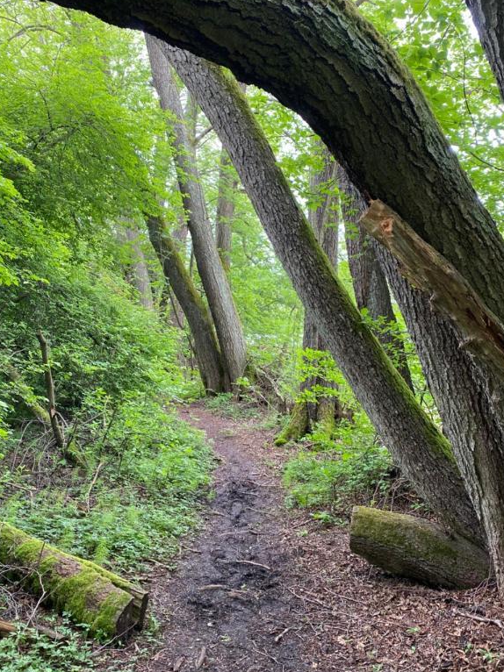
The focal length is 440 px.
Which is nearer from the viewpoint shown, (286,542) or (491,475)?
(491,475)

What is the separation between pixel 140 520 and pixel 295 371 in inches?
295

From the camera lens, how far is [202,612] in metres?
3.34

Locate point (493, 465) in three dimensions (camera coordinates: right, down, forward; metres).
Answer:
(1.55, 0.83, 2.76)

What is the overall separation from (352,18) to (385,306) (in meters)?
3.65

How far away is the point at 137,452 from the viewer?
625 centimetres

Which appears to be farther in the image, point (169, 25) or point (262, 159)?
point (262, 159)

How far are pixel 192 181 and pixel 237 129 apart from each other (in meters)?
8.50

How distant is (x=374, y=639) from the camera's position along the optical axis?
293 cm

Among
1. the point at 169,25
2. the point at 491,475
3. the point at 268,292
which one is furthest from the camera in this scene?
the point at 268,292

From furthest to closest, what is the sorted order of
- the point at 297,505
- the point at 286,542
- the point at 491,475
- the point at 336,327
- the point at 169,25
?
the point at 297,505, the point at 286,542, the point at 336,327, the point at 491,475, the point at 169,25

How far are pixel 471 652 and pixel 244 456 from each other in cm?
552

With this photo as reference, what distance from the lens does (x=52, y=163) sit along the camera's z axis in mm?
6691

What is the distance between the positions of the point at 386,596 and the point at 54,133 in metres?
7.15

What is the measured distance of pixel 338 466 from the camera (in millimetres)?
5324

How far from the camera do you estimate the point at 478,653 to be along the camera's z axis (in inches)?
99.3

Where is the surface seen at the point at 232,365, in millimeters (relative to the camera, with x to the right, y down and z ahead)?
(-559, 854, 12592)

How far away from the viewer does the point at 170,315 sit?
18.8 meters

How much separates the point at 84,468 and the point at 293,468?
9.34ft

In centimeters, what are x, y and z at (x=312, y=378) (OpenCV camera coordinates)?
(104, 74, 753)

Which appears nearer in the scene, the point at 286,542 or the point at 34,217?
the point at 286,542

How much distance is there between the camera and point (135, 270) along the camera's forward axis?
14.0 m

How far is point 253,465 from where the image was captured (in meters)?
7.35
